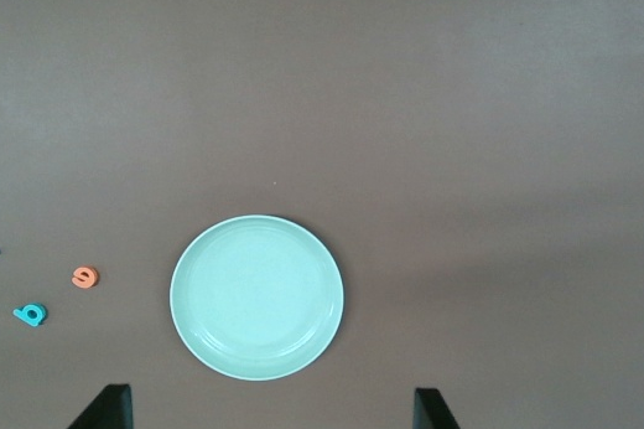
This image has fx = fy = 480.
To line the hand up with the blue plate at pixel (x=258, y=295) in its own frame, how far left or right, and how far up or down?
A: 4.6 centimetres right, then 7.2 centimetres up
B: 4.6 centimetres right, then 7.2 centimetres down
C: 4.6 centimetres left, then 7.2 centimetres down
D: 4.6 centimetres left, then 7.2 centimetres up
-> C: 4.6 centimetres left, then 7.2 centimetres down
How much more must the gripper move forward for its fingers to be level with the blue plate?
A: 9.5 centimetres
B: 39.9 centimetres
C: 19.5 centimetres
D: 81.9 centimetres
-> B: 39.9 centimetres
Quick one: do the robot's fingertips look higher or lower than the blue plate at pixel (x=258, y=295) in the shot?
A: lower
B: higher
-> A: lower
